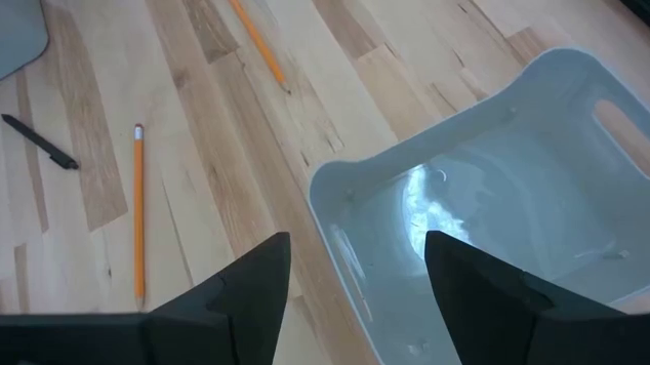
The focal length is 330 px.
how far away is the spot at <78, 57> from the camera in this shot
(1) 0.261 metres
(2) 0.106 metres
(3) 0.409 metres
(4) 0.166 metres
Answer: 3
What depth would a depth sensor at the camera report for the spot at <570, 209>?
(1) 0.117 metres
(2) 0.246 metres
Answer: 2
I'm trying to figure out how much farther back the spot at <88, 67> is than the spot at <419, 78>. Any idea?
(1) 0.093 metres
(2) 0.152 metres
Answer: 1
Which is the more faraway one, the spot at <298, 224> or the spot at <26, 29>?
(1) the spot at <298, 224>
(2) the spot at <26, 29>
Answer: 2
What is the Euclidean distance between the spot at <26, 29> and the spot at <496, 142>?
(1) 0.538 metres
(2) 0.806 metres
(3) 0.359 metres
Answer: 1
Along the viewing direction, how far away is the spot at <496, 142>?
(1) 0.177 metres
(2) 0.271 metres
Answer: 2
